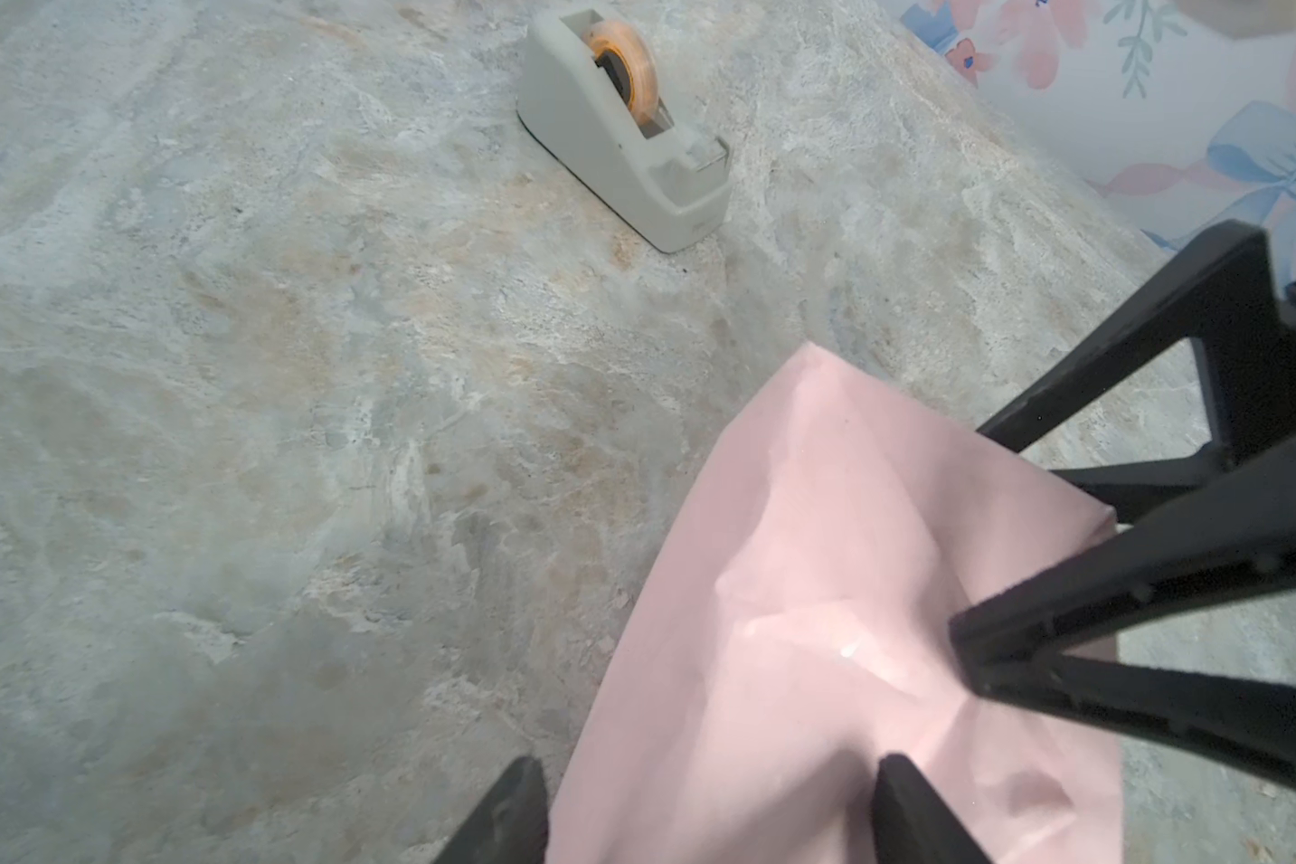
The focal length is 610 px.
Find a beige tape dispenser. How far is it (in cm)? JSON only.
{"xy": [612, 126], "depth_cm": 29.3}
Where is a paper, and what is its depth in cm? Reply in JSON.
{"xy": [799, 539], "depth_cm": 11.1}
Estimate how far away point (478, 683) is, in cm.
20.4
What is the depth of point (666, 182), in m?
0.297
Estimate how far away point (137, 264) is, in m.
0.232
